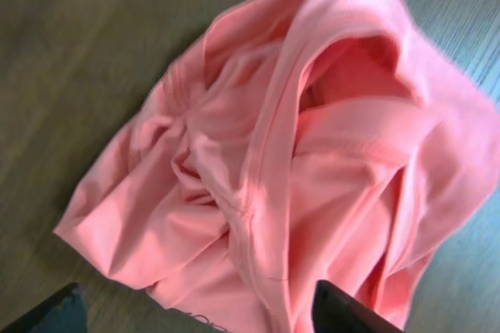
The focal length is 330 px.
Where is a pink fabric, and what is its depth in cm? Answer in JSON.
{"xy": [300, 165], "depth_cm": 13.2}
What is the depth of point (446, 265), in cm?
23.8
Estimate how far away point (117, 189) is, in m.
0.17
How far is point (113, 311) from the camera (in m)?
0.20
